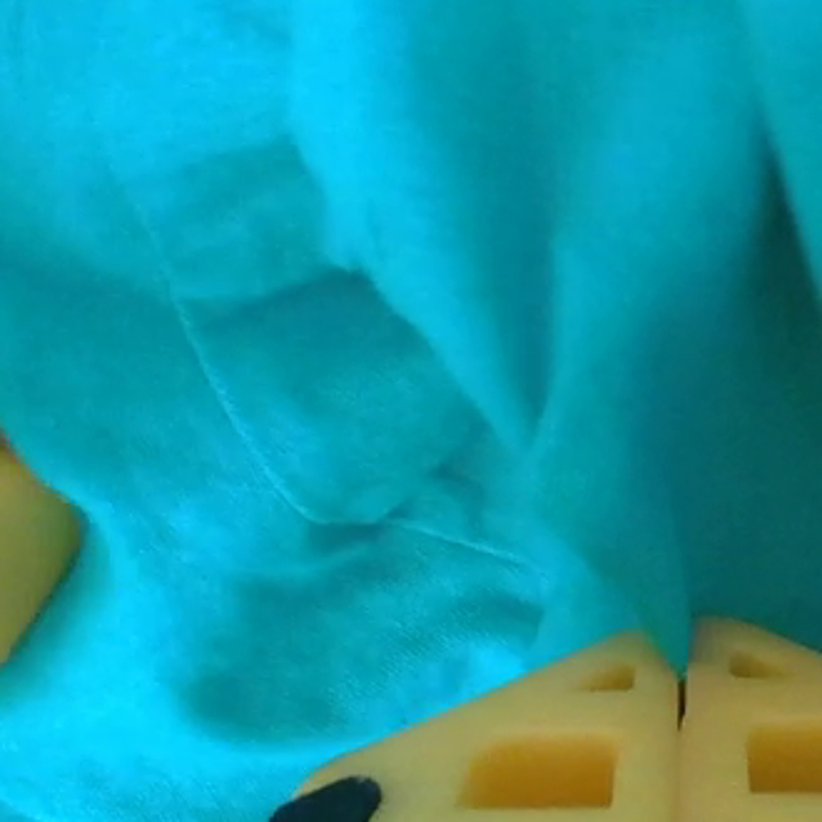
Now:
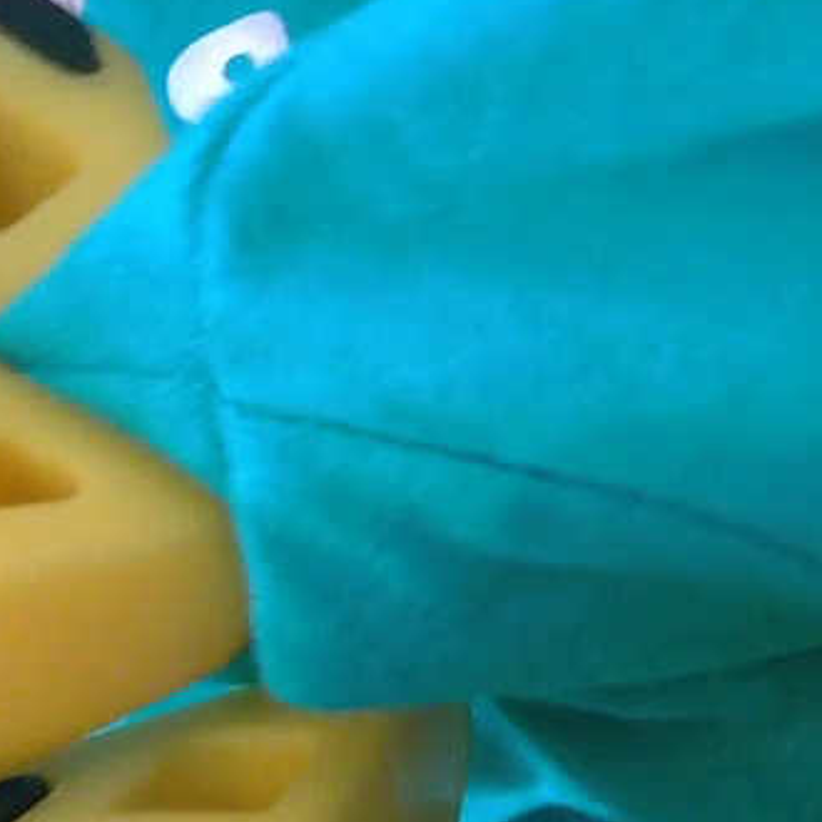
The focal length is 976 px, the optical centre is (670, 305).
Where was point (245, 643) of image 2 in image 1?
moved
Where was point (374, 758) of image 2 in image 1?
on the gripper
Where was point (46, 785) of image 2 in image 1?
on the gripper
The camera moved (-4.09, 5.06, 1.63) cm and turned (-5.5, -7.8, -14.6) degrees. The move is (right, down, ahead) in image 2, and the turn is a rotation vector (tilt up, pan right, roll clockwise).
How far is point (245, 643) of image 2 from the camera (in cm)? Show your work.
Same point in image 1: it moved, so can't triangulate
Depth ≈ 6.5 cm
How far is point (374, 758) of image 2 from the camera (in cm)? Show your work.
Same point in image 1: it moves with the camera, so can't triangulate
Depth ≈ 6.8 cm
